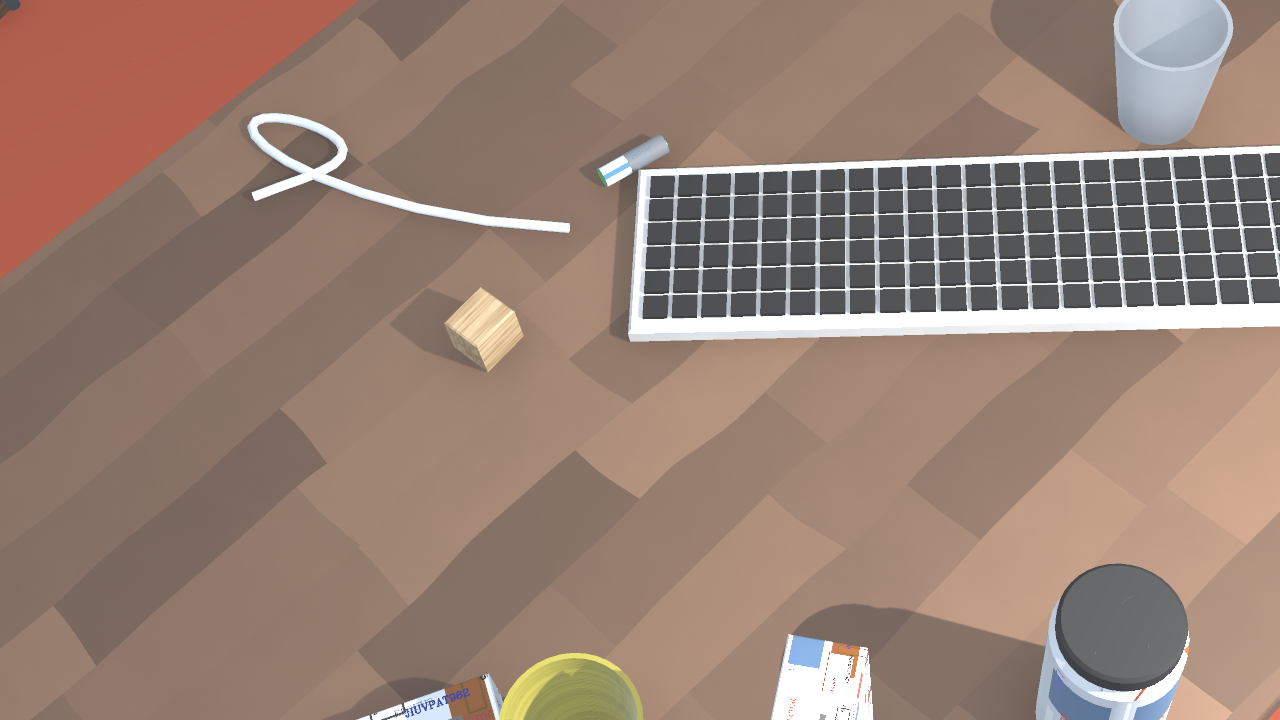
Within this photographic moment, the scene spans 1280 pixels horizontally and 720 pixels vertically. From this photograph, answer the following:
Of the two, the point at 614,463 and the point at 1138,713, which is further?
the point at 614,463

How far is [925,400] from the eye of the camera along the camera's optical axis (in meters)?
1.117

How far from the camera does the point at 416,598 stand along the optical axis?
1097mm

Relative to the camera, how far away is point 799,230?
1.172 m

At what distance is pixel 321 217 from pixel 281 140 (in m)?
0.079

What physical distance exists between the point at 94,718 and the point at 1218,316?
0.729 meters

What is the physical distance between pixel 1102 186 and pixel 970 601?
295mm

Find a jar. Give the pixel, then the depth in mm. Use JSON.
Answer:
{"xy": [1113, 647], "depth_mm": 870}

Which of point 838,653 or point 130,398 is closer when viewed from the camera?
point 838,653

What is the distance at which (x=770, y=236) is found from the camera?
3.848 ft

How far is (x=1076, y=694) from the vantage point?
0.893 metres

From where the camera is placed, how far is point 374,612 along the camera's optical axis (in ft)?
3.596

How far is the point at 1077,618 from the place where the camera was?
88.0cm

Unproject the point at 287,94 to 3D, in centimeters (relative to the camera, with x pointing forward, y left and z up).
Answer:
(131.3, 25.8, 19.4)

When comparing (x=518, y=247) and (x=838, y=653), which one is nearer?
(x=838, y=653)

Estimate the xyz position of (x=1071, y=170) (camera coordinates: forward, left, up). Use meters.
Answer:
(1.166, -0.281, 0.123)

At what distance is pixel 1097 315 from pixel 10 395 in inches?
28.32

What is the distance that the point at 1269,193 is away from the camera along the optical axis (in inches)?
44.91
